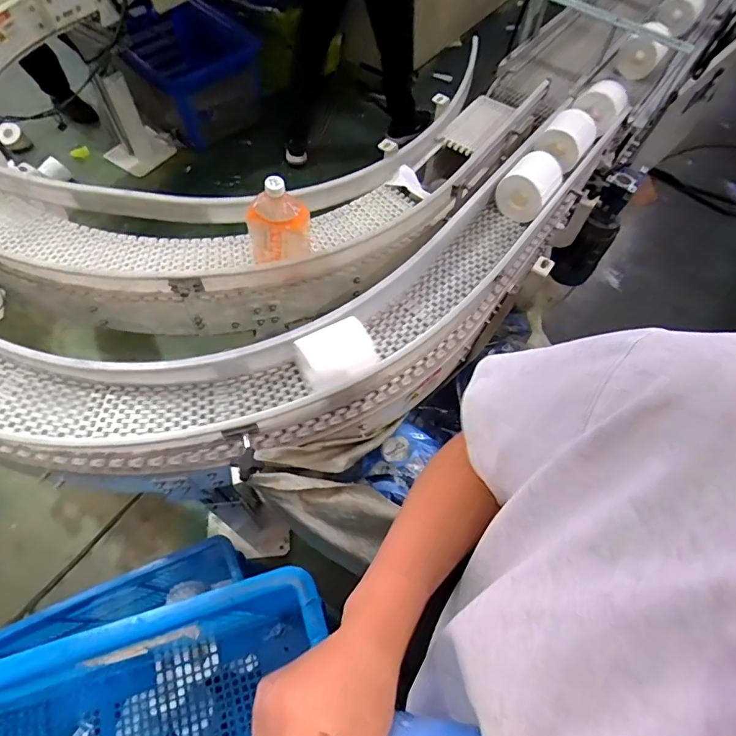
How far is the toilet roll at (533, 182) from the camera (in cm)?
102.2
